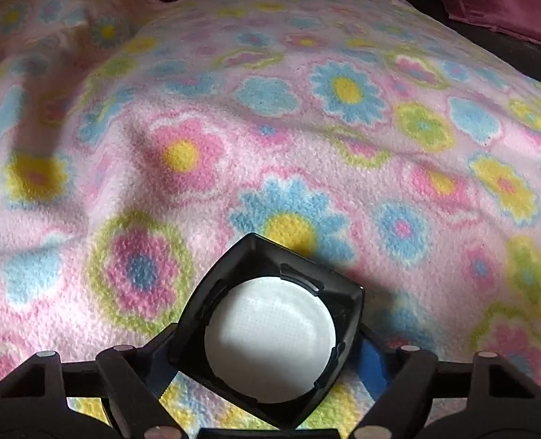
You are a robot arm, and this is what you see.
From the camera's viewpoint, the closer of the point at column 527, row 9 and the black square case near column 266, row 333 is the black square case near column 266, row 333.
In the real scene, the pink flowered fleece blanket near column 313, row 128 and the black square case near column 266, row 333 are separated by 139 millimeters, point to point.
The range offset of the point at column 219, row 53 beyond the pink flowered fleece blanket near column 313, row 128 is 99 millimeters.
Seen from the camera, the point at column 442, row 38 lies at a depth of 440 millimeters.
